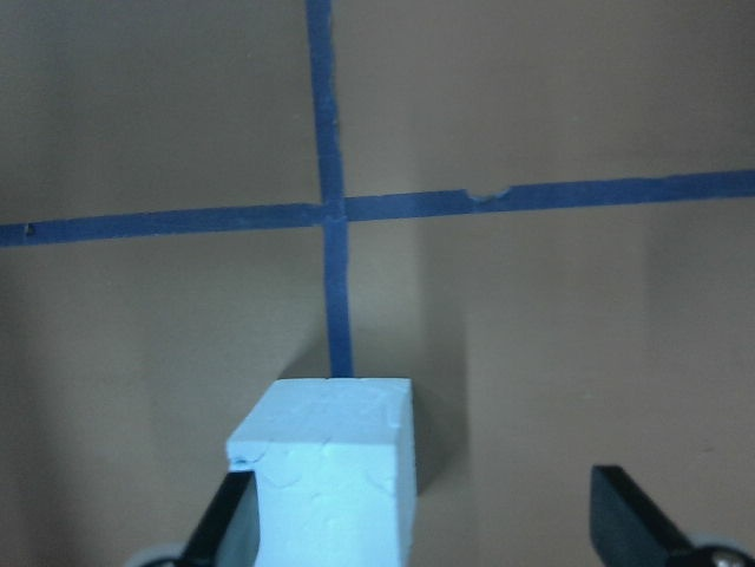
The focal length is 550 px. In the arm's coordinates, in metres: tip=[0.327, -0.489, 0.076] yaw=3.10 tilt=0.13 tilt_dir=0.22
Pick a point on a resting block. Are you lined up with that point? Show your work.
Resting block: at (326, 445)
Spot straight below the gripper: (430, 390)
Gap right in the picture: about -0.034 m
Gap up in the picture: about -0.001 m
Picture right, in the arm's axes = (cos(yaw), sin(yaw)) = (cos(3.10), sin(3.10)) = (-0.999, 0.042)
Picture up, in the arm's axes = (-sin(yaw), cos(yaw)) = (-0.042, -0.999)
Move = gap right * picture right + gap up * picture up = -0.034 * (-0.999, 0.042) + (-0.001) * (-0.042, -0.999) = (0.034, 0.000) m
New position = tip + move = (0.327, -0.489) + (0.034, 0.000) = (0.361, -0.489) m
Distance to move = sqrt(0.034^2 + 0.000^2) = 0.034 m
Lined up (within 0.02 m)? 0.034 >= 0.02, so no
